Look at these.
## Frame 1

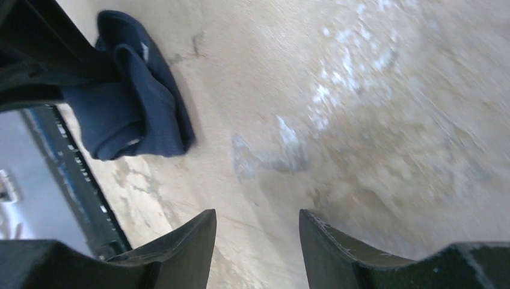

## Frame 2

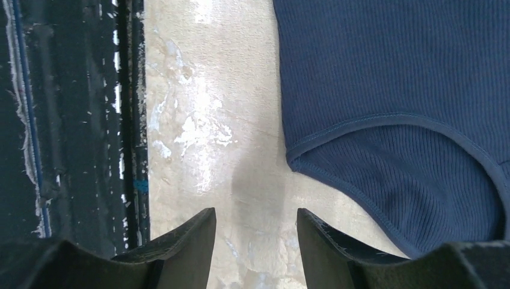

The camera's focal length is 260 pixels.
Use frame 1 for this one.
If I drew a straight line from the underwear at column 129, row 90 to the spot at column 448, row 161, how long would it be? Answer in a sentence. The real-world distance between the underwear at column 129, row 90 and the spot at column 448, row 161 is approximately 20.2 centimetres.
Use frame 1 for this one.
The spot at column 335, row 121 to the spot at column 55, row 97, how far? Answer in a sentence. As the crow flies, the spot at column 335, row 121 to the spot at column 55, row 97 is 18.6 centimetres.
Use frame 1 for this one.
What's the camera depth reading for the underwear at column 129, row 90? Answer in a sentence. The z-distance from the camera to the underwear at column 129, row 90 is 19.5 centimetres.
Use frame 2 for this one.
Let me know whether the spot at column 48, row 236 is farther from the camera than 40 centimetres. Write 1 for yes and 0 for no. 0
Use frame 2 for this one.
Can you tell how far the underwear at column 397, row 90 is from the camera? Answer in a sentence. Along the camera's viewing axis, the underwear at column 397, row 90 is 14.9 centimetres out.
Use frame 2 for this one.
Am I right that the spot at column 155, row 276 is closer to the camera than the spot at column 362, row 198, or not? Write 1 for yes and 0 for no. 1
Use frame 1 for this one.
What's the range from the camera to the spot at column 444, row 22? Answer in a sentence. The camera sees the spot at column 444, row 22 at a depth of 9.3 centimetres.
